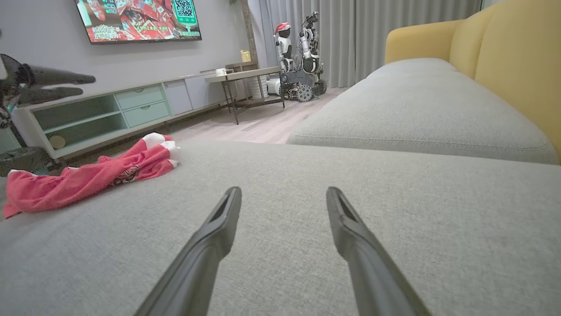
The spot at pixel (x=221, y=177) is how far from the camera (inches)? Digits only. 11.5
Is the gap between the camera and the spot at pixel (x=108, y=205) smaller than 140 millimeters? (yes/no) no
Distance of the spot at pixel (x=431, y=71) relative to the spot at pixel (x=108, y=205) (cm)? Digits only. 148.0
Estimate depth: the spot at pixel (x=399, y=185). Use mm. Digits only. 215
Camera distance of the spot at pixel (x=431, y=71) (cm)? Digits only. 114.3
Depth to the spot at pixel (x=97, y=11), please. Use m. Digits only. 1.685
